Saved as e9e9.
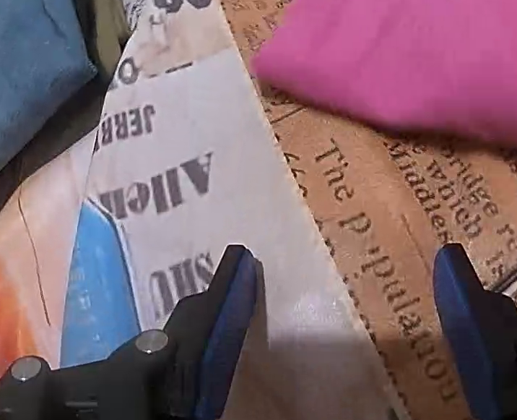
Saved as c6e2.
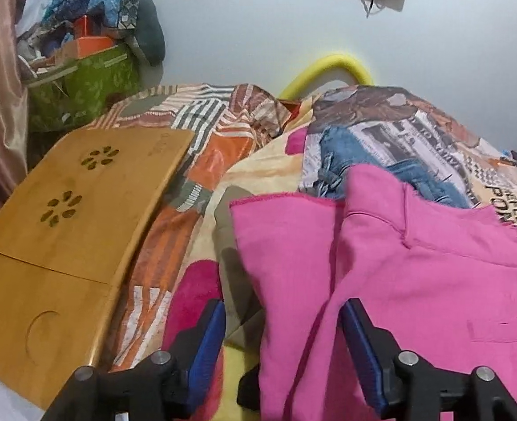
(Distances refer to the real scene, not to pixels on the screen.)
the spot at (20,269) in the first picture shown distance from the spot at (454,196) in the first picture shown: 196 mm
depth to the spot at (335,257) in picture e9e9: 121 mm
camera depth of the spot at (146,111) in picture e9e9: 177 mm
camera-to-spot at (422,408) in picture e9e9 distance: 95 mm
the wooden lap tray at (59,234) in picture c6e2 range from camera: 305 mm
